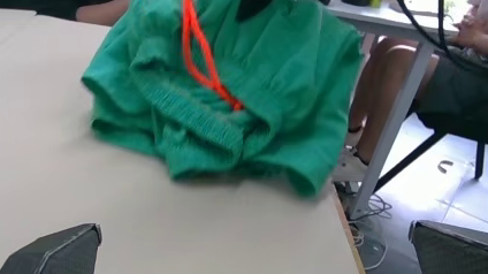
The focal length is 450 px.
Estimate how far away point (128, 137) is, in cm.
38.1
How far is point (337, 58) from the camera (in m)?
0.38
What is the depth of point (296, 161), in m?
0.36
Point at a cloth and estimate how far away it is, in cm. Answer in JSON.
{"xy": [289, 61], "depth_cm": 37.0}
